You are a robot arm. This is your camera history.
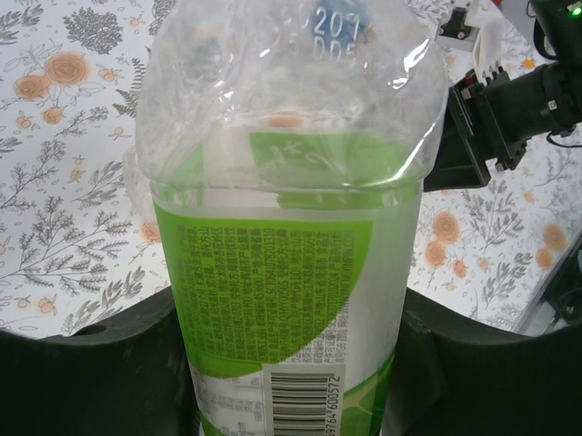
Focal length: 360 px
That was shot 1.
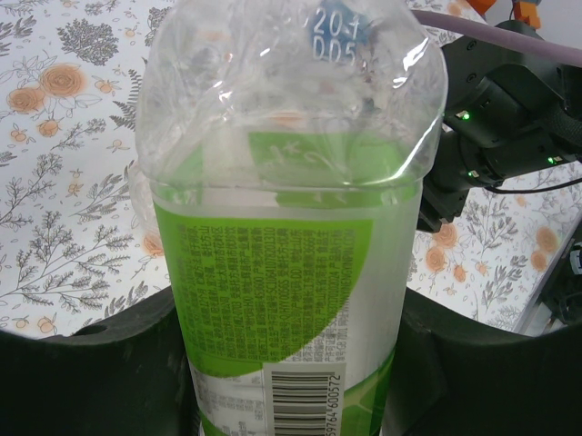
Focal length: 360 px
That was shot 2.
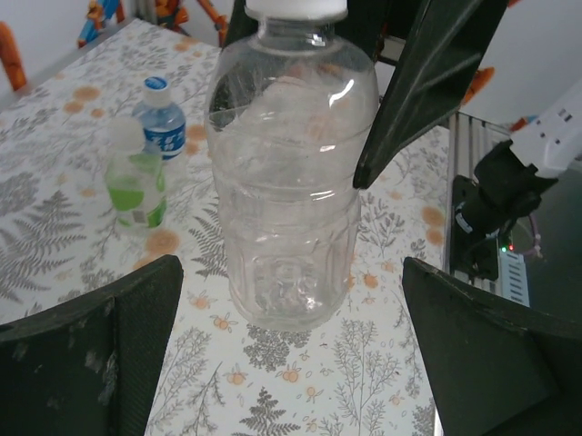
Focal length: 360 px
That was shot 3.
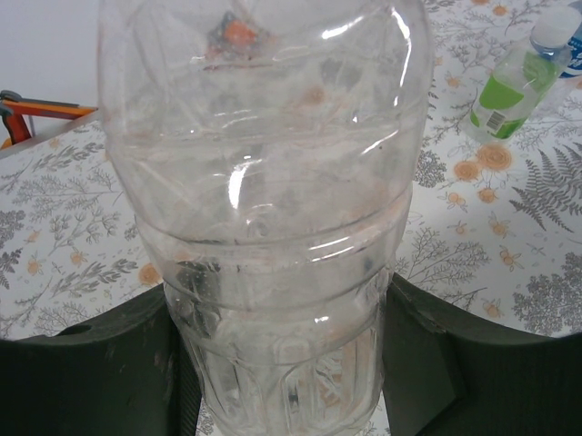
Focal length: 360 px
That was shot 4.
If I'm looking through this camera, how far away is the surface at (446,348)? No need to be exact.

7 centimetres

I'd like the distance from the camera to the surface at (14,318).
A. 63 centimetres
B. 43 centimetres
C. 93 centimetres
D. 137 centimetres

B. 43 centimetres

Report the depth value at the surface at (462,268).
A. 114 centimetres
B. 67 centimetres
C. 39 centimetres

C. 39 centimetres

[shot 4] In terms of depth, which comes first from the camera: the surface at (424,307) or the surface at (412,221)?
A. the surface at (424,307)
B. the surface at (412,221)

A. the surface at (424,307)

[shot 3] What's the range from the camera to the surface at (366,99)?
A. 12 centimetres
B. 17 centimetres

A. 12 centimetres

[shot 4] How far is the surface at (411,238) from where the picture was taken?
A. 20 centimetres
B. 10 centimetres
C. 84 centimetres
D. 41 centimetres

D. 41 centimetres

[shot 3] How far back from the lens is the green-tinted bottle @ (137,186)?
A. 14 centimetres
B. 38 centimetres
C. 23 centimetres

B. 38 centimetres

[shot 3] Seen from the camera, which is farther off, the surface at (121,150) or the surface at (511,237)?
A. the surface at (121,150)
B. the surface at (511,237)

B. the surface at (511,237)

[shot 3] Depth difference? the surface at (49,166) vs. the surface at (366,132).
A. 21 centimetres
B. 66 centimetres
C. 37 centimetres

C. 37 centimetres

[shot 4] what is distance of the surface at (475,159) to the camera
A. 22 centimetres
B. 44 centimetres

B. 44 centimetres

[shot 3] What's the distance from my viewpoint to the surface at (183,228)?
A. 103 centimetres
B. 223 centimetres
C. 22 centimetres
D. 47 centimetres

D. 47 centimetres

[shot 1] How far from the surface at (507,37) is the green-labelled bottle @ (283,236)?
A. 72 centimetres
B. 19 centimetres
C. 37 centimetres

A. 72 centimetres

